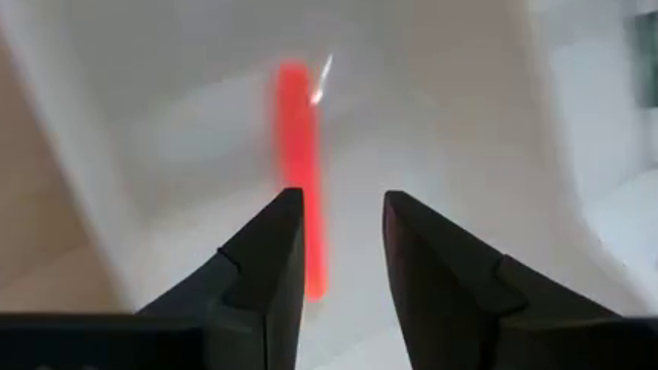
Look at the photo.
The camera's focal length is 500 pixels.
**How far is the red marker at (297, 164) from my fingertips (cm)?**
7.7 cm.

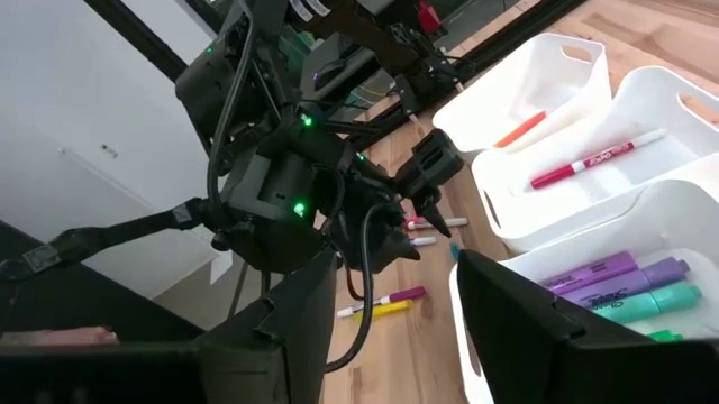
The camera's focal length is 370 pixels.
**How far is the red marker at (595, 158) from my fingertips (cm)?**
38.1 cm.

